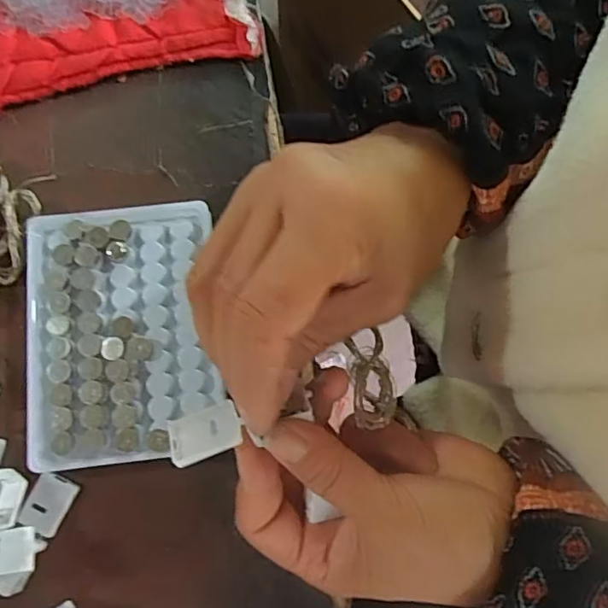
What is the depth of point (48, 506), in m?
0.278
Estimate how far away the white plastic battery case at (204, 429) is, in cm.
22.0
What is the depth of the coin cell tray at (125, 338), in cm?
29.2
